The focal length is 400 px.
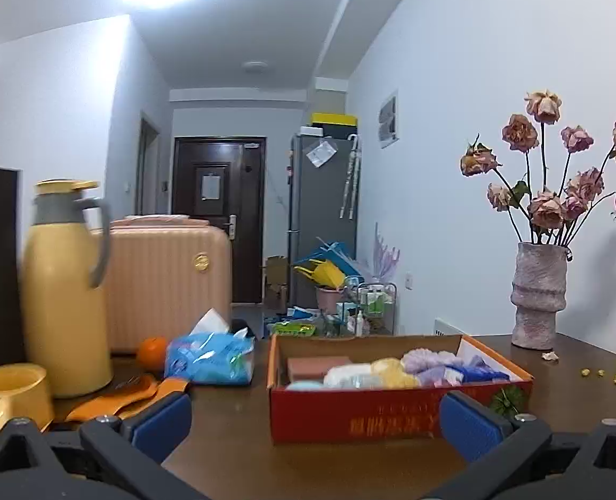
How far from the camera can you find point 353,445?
16.07 inches

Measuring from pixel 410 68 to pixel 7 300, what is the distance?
90.70 inches

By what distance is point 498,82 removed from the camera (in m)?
1.268

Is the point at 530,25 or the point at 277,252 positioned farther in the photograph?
the point at 277,252

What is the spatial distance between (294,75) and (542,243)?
398.0 centimetres

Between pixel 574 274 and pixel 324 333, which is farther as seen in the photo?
pixel 324 333

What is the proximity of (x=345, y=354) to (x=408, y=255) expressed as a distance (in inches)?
65.37

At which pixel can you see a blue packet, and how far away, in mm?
[479,368], 513 mm

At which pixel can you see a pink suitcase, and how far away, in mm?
(170, 283), 669 mm

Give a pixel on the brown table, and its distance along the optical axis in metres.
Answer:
[223,453], 0.381 metres

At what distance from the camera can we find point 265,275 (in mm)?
4751

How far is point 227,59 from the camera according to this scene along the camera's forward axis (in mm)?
3710

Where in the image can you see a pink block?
(317, 367)

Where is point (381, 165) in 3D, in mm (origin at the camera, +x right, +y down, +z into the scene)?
(508, -597, 2716)

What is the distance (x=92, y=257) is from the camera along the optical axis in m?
0.511

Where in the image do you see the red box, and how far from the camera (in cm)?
(373,419), 40.9 cm

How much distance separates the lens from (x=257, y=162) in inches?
193.93

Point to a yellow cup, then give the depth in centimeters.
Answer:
(11,395), 30.6 centimeters

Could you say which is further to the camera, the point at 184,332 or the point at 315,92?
the point at 315,92

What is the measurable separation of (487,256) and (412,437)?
3.751 feet

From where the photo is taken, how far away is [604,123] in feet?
2.556

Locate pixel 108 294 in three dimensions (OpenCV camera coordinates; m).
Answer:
(-0.358, 0.072, 0.649)

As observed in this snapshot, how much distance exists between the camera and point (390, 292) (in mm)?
2347
